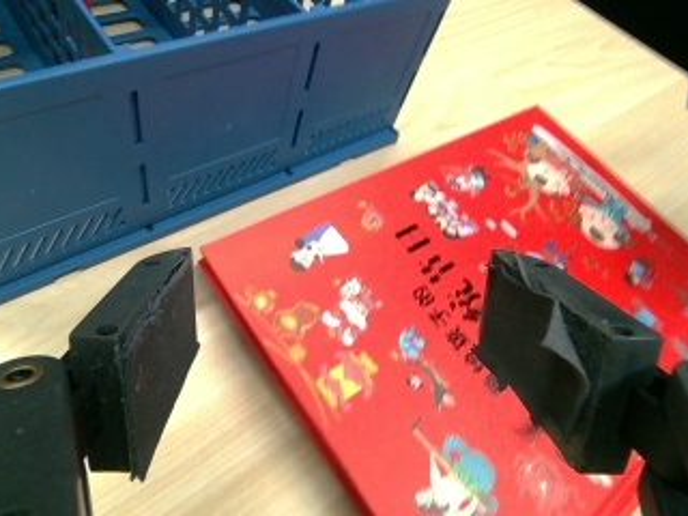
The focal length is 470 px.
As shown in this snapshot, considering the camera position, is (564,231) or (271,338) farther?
(564,231)

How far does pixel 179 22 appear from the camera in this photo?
282 mm

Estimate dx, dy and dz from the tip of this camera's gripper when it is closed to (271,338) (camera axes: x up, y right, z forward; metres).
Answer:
(-0.024, -0.027, 0.063)

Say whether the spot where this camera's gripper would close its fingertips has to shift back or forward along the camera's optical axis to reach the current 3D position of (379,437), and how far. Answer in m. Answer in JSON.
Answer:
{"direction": "forward", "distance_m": 0.055}

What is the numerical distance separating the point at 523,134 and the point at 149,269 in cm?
26.4

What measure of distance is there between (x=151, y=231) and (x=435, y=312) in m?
0.14

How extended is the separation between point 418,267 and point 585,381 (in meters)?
0.14

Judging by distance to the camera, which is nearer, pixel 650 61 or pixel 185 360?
pixel 185 360

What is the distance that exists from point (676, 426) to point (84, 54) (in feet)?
0.70

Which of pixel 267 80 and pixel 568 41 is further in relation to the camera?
pixel 568 41

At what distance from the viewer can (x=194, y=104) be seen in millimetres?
175

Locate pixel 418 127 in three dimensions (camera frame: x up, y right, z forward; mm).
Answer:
(87, 49, 318)

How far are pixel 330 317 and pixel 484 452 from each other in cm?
7.6

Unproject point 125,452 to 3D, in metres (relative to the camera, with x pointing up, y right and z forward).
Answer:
(-0.030, -0.034, 0.069)

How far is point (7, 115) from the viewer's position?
5.05 inches

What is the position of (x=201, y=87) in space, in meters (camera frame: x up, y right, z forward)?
(0.064, -0.054, 0.170)

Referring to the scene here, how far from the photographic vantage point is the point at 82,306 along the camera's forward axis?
188 millimetres

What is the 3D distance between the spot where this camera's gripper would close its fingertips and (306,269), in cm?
8.5

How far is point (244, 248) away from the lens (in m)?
0.19

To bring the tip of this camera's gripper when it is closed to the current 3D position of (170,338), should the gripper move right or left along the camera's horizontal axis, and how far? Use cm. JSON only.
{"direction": "left", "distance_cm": 3.2}

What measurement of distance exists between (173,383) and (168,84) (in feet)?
0.38

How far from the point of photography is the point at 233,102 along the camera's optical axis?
18.8 centimetres

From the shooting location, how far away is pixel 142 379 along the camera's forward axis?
72 millimetres

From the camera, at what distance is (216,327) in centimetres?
20.0

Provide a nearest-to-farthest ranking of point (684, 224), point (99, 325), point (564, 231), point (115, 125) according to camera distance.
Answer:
point (99, 325)
point (115, 125)
point (564, 231)
point (684, 224)

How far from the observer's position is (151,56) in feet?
0.48

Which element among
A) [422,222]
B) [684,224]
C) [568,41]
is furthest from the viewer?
[568,41]
